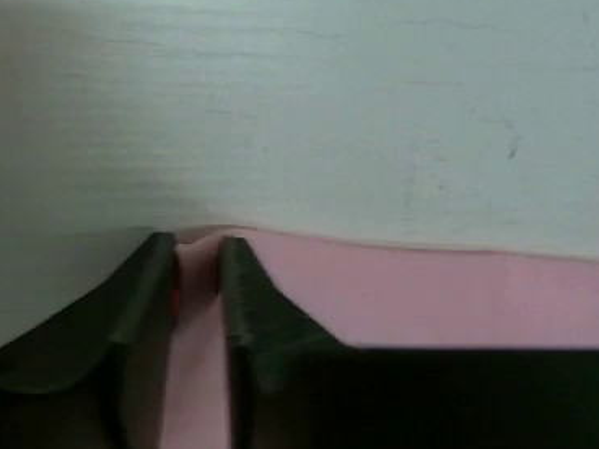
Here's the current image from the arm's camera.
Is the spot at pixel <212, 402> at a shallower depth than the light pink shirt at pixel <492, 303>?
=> Yes
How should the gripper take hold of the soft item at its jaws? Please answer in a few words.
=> Pinch its edge gently.
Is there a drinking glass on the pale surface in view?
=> No, there is no drinking glass in view.
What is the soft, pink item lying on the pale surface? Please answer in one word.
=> Fabric
